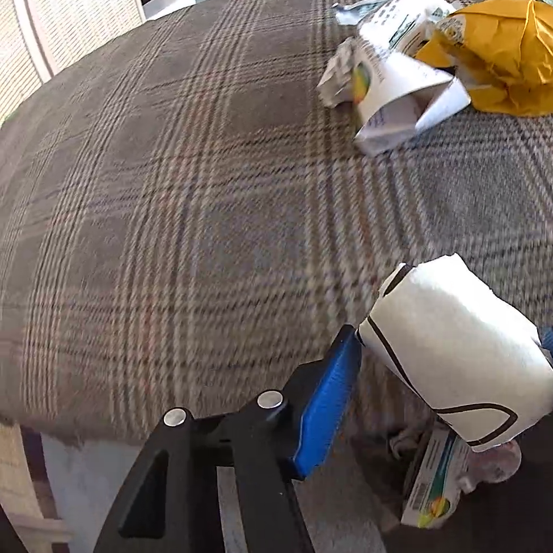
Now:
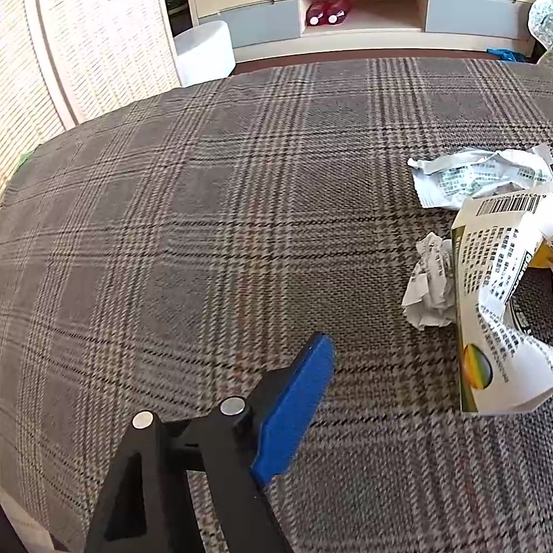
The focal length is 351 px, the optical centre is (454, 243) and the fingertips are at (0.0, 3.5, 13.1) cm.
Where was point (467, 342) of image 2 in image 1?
[355, 69]
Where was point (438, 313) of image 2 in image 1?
[347, 89]
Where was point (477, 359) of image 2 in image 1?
[360, 74]
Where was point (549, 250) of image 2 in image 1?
[439, 34]
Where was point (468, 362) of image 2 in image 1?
[355, 81]
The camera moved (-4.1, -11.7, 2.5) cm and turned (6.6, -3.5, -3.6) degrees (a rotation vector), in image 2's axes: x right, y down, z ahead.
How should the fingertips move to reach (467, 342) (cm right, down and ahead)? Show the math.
Match in image 1: (355, 69)
Lens distortion: too large to triangulate
Estimated depth ≈ 14.7 cm
Right of the camera ≈ 0.5 cm
Down from the camera ≈ 4.3 cm
Offset = (right, down, depth) - fingertips = (0.5, 4.3, 14.7) - (0.0, 3.5, 13.1) = (0.5, 0.8, 1.6) cm
Between the fingers? maybe
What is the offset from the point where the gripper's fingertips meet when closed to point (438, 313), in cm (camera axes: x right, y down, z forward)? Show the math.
Match in image 1: (347, 89)
Lens distortion: too large to triangulate
Estimated depth ≈ 19.0 cm
Right of the camera = (x - centre x) · depth / focal length = (438 - 454) · 19.0 / 351 = -0.9 cm
Down from the camera = (y - centre y) · depth / focal length = (313 - 243) · 19.0 / 351 = 3.8 cm
Offset = (right, down, depth) - fingertips = (-0.9, 3.8, 19.0) - (0.0, 3.5, 13.1) = (-0.9, 0.3, 5.9) cm
Between the fingers? no
